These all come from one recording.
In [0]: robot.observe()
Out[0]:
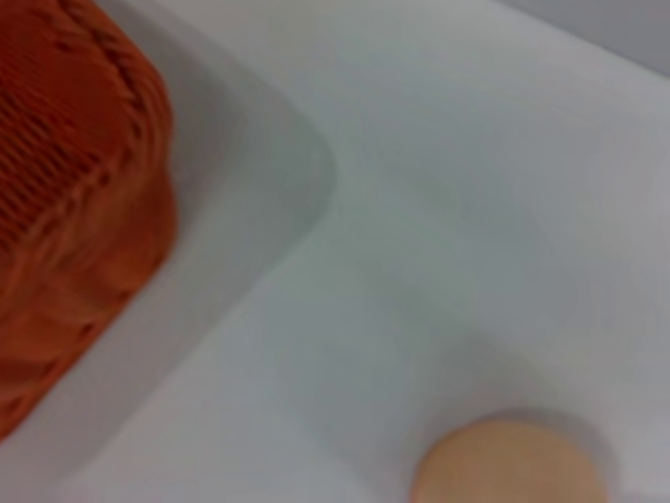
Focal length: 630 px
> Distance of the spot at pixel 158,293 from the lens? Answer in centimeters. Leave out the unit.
27.8
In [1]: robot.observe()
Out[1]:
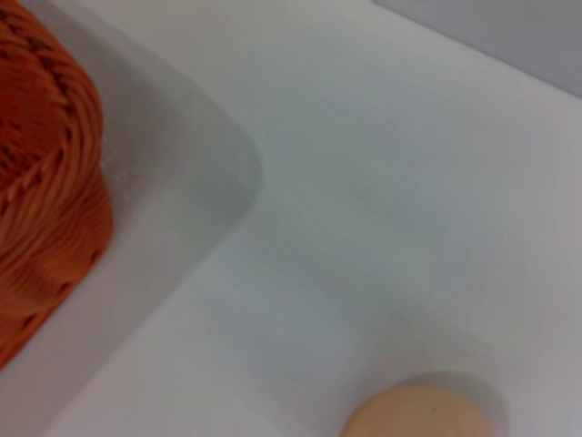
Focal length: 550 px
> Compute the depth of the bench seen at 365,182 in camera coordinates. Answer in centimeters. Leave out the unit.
25.7
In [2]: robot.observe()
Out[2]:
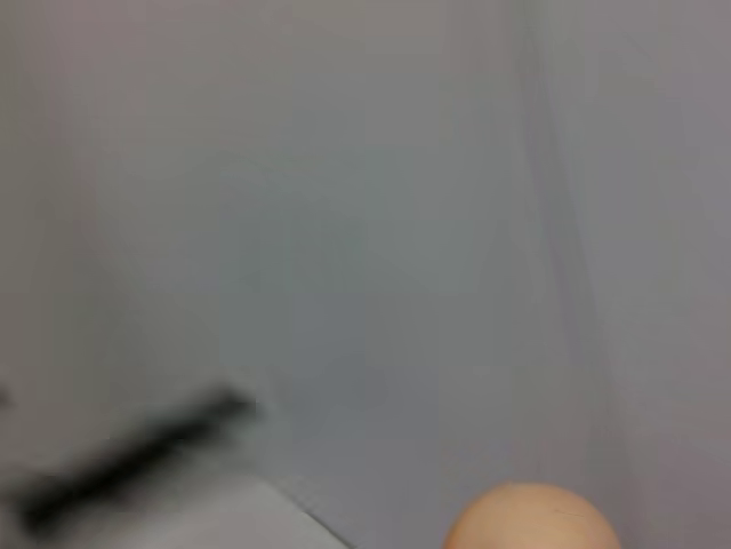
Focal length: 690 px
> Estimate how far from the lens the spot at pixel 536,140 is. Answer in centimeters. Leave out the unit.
37.2
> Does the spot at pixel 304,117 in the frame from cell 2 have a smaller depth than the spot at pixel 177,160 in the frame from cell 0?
No.
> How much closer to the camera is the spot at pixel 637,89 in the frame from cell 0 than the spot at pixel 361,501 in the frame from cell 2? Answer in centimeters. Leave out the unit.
35.7
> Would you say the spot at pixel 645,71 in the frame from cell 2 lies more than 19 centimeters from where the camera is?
Yes.
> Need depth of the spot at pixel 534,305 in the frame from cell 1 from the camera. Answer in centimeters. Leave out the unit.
22.6
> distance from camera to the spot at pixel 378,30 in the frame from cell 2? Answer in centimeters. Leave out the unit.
43.5
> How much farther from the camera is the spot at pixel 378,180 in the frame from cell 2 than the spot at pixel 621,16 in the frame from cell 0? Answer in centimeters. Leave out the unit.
20.7
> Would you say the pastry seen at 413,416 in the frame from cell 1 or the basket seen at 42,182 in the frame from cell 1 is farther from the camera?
pastry
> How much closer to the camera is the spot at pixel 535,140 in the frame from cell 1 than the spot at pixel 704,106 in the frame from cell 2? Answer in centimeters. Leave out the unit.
5.1
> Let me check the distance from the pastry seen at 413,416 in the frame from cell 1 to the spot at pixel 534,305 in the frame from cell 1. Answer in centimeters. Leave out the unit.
6.8
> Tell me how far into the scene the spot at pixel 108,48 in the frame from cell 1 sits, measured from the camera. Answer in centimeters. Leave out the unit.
31.2
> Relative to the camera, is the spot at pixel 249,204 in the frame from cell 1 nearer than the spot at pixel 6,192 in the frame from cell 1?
No.
